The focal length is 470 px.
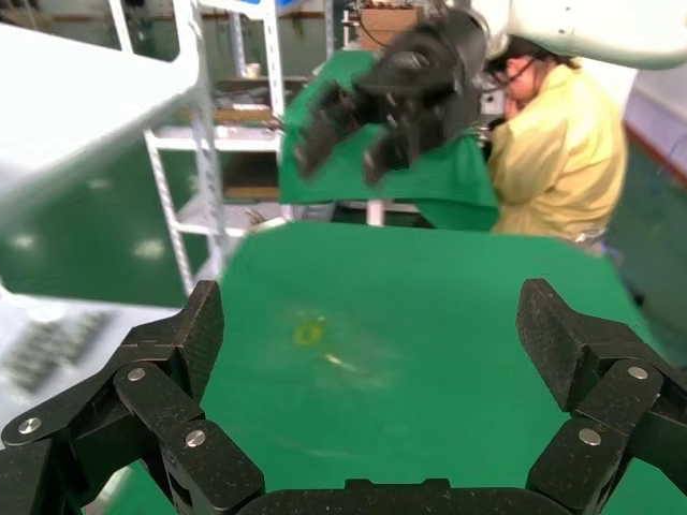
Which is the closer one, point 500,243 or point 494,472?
point 494,472

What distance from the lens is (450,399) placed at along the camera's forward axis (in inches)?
20.80

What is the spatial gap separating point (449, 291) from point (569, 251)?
0.780ft

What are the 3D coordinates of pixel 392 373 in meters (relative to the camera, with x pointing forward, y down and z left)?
(0.562, 0.140, -0.058)

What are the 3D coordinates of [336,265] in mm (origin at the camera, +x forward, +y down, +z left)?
(750, 13, 12)

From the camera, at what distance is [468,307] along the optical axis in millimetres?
661

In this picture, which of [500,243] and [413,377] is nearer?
[413,377]

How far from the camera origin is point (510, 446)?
478mm

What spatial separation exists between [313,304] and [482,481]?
32.3 centimetres

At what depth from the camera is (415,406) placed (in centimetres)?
52.2

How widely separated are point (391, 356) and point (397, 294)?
0.125m

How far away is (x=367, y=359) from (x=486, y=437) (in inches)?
6.47

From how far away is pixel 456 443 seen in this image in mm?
482

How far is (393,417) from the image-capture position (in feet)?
1.673

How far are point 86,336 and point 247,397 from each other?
392mm

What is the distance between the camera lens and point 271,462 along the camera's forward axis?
46.8 cm

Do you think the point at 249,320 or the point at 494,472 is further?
the point at 249,320

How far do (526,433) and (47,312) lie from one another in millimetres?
797

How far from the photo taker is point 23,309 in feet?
2.705

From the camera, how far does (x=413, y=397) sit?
531mm

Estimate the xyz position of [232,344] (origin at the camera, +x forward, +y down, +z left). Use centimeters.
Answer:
(60.6, 11.4, 14.5)
